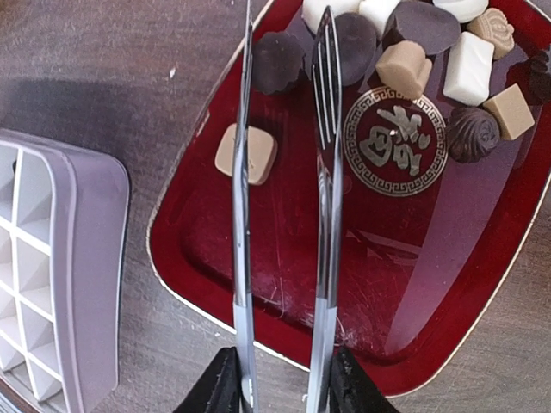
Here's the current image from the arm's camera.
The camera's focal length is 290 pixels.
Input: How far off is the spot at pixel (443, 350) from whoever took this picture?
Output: about 12.3cm
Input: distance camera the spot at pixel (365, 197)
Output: about 13.7cm
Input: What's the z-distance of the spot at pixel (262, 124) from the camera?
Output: about 14.0cm
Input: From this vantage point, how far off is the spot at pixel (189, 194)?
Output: about 14.4cm
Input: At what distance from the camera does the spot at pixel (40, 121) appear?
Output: about 16.1cm
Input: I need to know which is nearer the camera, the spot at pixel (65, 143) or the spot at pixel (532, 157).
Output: the spot at pixel (532, 157)
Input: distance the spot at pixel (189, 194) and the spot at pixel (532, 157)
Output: about 19.0cm
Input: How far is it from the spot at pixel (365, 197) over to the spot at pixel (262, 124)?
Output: about 6.2cm
